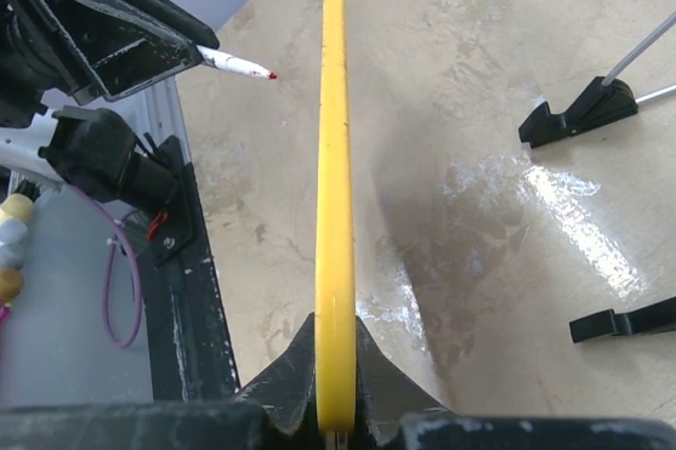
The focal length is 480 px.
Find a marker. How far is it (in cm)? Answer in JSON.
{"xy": [217, 60], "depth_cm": 27.5}
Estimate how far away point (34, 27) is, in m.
0.288
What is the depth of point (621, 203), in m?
0.308
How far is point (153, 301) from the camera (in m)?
0.561
